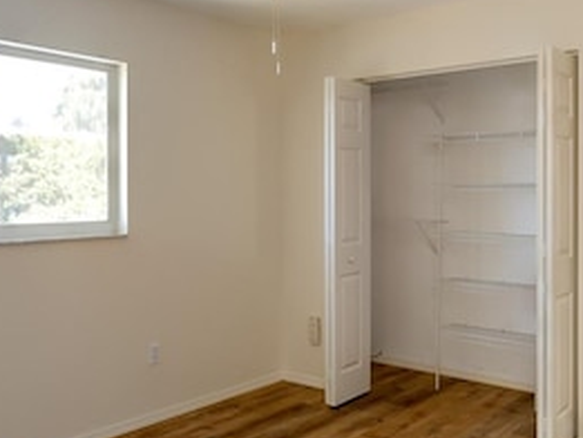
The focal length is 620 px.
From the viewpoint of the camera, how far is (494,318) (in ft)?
14.7

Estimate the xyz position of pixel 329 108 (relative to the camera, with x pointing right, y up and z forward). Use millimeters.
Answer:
(268, 712, 3991)

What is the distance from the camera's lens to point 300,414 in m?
3.99

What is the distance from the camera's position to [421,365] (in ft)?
16.1

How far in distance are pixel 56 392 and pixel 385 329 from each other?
2527 millimetres

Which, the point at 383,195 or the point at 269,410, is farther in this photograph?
the point at 383,195

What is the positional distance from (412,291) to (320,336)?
91 centimetres

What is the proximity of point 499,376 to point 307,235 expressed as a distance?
1.74 metres

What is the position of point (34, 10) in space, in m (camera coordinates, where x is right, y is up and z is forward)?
(-1.27, 1.07, 3.42)

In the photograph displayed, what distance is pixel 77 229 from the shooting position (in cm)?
372

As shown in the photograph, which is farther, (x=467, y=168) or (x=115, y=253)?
(x=467, y=168)

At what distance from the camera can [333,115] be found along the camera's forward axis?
400 cm

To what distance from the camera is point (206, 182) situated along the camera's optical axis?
423 cm

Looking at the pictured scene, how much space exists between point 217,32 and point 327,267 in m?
1.72

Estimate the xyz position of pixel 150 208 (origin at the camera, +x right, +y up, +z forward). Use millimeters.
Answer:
(-804, 67, 3945)

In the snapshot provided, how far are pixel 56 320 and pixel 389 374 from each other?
8.00ft

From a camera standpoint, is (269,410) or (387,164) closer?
(269,410)

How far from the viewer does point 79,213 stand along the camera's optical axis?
148 inches

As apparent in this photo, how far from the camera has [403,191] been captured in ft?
16.3

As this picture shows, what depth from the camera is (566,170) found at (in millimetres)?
3082

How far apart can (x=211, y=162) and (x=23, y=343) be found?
1.51 metres
